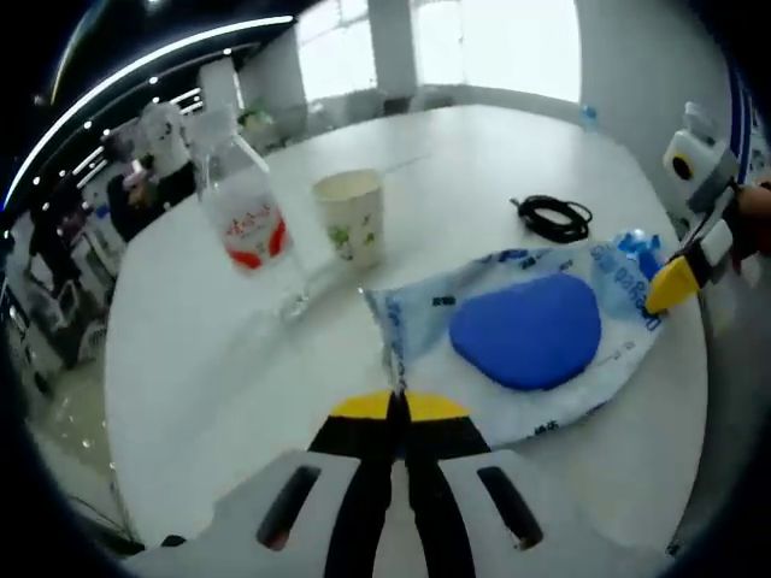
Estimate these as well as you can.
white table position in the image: <217, 361>
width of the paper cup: 0.050 metres
